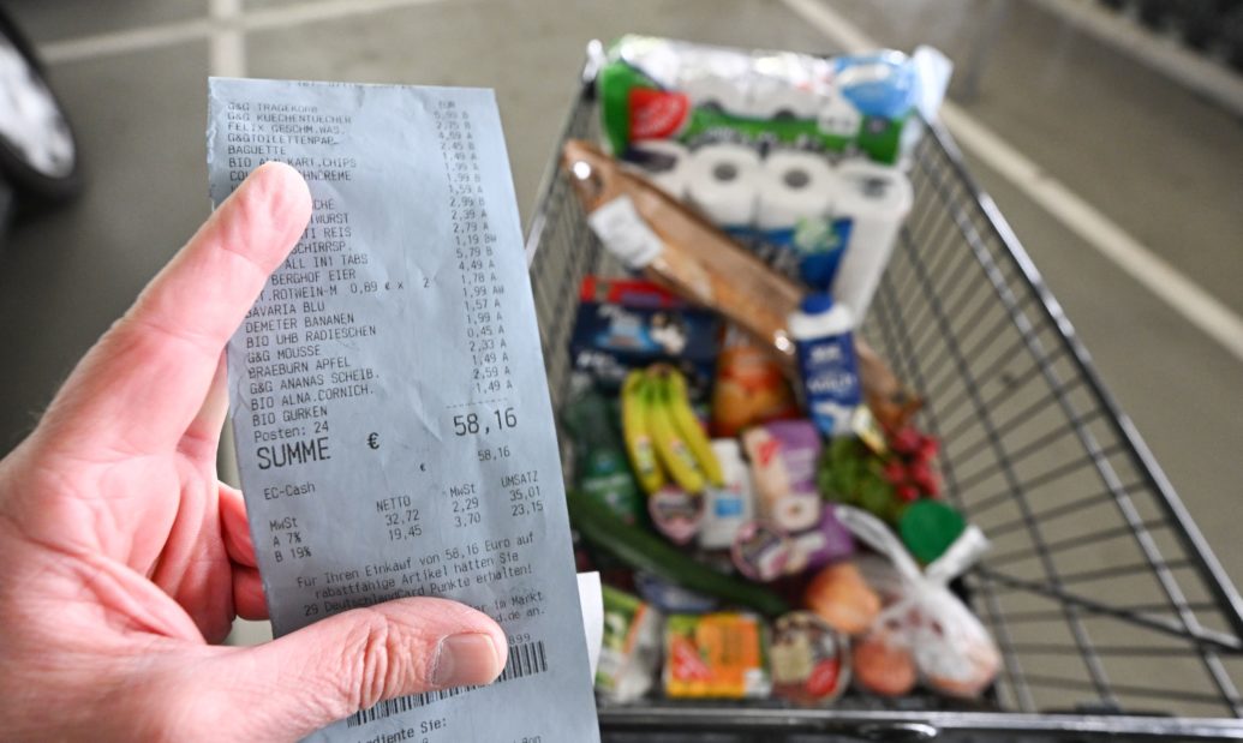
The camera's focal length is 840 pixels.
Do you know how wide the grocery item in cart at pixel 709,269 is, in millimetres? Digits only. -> 95
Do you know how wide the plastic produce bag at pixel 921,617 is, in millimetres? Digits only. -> 185
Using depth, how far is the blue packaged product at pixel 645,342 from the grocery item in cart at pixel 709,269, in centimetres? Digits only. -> 12.8
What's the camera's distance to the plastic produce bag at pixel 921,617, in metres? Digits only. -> 0.965
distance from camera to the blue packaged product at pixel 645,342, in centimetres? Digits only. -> 112.6
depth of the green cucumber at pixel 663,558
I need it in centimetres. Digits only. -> 99.7
